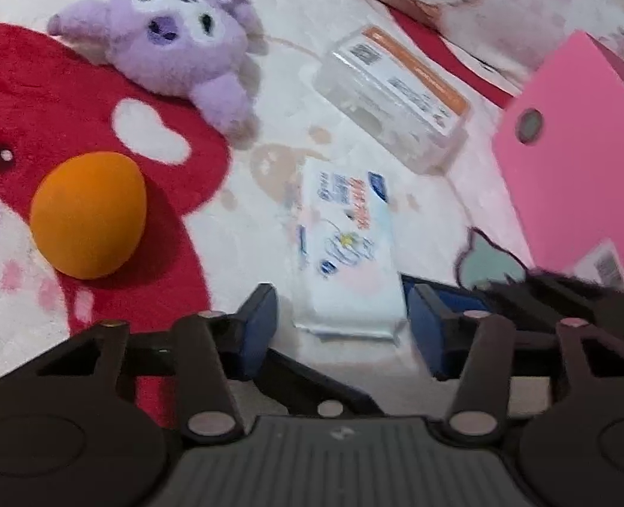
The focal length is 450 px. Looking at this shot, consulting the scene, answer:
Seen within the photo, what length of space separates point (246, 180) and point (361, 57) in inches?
3.98

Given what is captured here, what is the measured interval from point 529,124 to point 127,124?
0.248m

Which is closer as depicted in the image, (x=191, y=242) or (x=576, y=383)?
(x=576, y=383)

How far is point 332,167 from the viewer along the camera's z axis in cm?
20.1

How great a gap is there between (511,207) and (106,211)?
245 millimetres

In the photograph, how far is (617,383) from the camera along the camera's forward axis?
62 millimetres

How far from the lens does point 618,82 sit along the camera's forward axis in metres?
0.197

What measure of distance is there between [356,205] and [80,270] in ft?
0.386

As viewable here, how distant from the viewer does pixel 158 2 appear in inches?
6.98

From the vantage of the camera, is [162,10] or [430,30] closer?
[162,10]

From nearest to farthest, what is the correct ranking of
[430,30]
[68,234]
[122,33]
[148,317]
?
[68,234] < [148,317] < [122,33] < [430,30]

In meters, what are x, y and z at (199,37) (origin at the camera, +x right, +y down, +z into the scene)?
(-0.053, -0.097, 0.184)

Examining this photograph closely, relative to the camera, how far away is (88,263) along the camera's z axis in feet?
0.436

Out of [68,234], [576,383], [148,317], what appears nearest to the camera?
[576,383]

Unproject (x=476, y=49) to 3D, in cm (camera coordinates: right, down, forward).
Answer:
(15.1, -18.4, 36.1)

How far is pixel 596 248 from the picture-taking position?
213mm

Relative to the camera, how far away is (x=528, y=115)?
0.269 m

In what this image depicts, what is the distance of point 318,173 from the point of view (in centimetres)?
19.7

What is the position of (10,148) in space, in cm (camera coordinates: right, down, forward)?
(-12.3, -3.7, 14.8)

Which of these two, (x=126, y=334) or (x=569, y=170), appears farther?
(x=569, y=170)

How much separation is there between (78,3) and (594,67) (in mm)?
287

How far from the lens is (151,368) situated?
90mm

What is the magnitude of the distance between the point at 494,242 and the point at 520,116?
0.099 m
